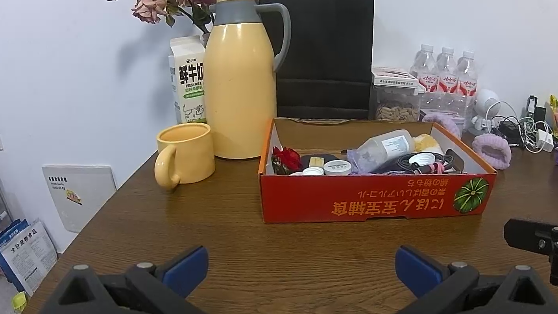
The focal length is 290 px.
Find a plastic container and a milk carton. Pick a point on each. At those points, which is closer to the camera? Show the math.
Plastic container: pixel (379, 149), depth ≈ 41.4 cm
Milk carton: pixel (185, 62), depth ≈ 54.5 cm
Comparison: 41.4 < 54.5
Closer to the camera: plastic container
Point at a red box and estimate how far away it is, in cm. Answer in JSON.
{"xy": [342, 197], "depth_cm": 35.2}
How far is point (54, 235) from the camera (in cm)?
104.5
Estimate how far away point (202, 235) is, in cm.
34.6
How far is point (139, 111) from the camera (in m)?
0.773
